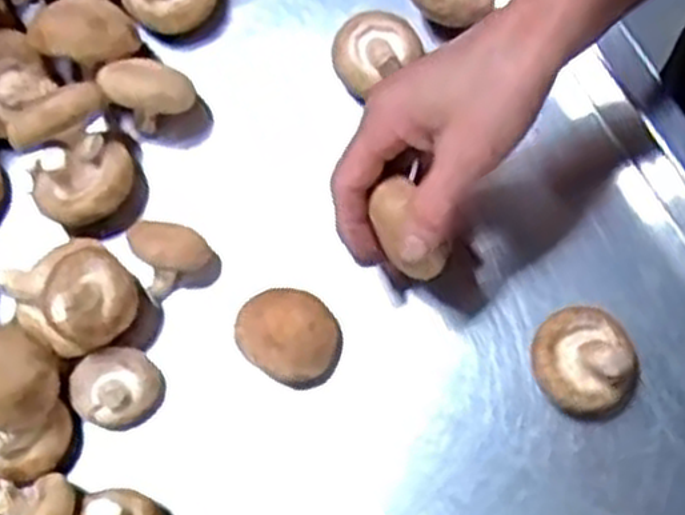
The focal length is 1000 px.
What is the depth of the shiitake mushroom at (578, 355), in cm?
50.8
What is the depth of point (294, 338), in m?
0.505
